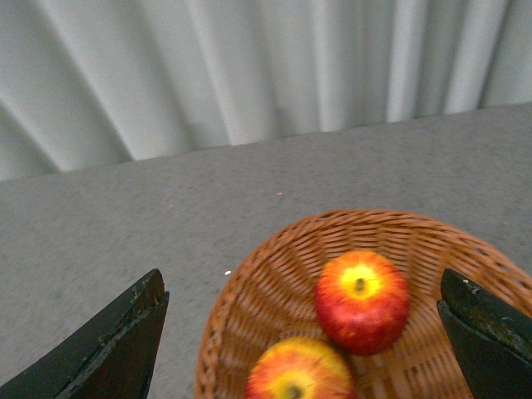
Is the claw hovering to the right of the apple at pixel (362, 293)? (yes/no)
no
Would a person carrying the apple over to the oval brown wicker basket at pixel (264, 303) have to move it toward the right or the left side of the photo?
left
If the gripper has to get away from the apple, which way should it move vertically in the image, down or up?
up
